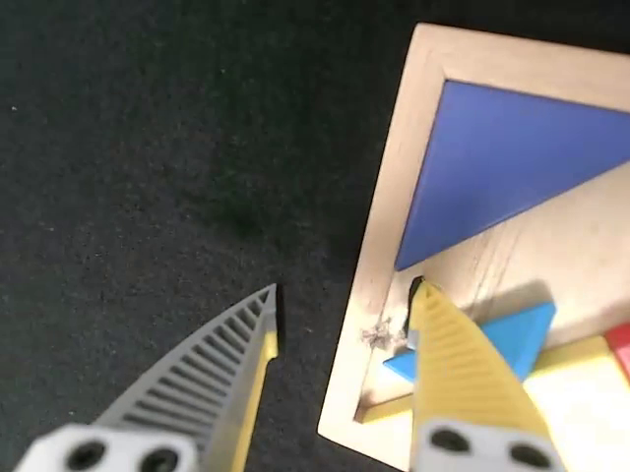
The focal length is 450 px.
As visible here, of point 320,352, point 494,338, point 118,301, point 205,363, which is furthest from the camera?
point 118,301

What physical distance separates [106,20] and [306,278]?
0.309 feet

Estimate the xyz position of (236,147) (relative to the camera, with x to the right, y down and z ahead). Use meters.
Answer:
(-0.019, -0.024, 0.129)

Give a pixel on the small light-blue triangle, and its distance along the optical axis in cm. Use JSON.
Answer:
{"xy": [522, 329], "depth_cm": 11.4}

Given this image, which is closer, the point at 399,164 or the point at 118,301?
the point at 399,164

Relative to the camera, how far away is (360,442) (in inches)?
5.50

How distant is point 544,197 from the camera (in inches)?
4.11

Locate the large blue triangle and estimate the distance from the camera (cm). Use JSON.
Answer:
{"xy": [512, 157], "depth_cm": 10.4}

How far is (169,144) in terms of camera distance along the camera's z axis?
5.32 inches

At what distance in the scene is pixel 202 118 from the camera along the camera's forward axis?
0.423 ft

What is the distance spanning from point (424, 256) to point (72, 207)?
11.9 centimetres

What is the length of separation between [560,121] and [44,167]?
0.16m

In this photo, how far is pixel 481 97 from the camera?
0.10 metres

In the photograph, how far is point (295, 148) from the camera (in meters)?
0.12

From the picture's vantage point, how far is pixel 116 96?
136 millimetres

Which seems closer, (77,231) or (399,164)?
(399,164)

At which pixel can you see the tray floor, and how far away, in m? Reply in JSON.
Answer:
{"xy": [581, 246], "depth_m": 0.107}

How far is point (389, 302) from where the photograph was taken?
0.12 metres

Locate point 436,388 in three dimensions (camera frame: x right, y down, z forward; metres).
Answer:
(0.026, 0.031, 0.089)

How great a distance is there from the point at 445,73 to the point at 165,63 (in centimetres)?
7.6
